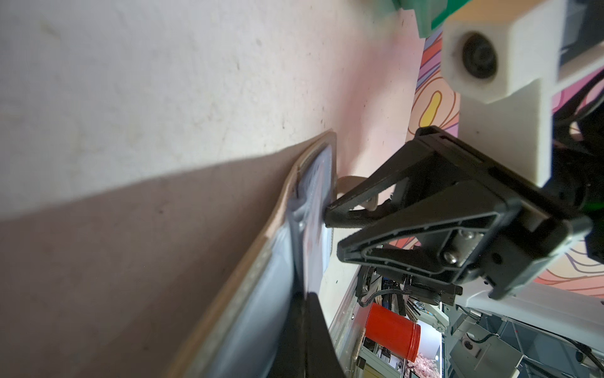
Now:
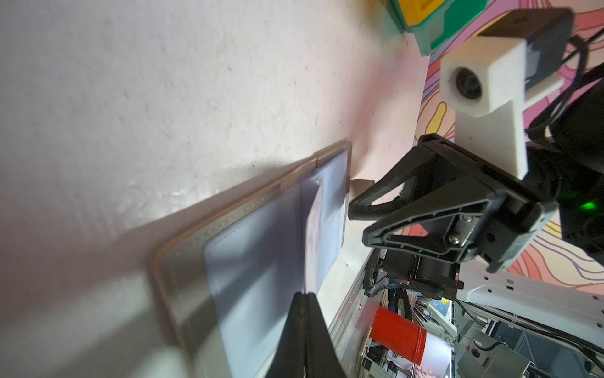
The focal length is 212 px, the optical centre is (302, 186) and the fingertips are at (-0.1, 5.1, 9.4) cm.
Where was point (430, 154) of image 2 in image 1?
[427, 150]
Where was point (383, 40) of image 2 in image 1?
[376, 16]
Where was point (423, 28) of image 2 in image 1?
[424, 3]
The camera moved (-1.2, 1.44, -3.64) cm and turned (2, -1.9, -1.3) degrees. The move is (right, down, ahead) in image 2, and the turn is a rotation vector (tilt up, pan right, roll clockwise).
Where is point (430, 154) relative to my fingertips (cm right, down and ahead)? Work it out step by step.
Same point in image 1: (427, 150)
Lens distortion: small
Corrected for the turn = (427, 150) rotated by (-2, 1.9, 1.3) degrees = (437, 160)
Parallax in x = 437 - 430 = 7 px, too small to triangulate
Depth ~ 16.9 cm
Right of the camera ~ 10.2 cm
Down from the camera ~ -2.4 cm
From the fingertips = (right, down, depth) - fingertips = (10.2, -2.4, 16.9) - (-0.1, 5.1, 9.4) = (10.3, -7.5, 7.5) cm
Would the fingertips close on that exact spot? no
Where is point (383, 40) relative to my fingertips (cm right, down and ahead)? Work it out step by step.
Same point in image 1: (376, 16)
Lens distortion: small, but non-square pixels can throw off triangulation
Depth ~ 20.5 cm
Right of the camera ~ 7.8 cm
Down from the camera ~ -13.2 cm
From the fingertips = (right, down, depth) - fingertips = (7.8, -13.2, 20.5) - (-0.1, 5.1, 9.4) = (7.9, -18.3, 11.1) cm
Would the fingertips close on that exact spot? no
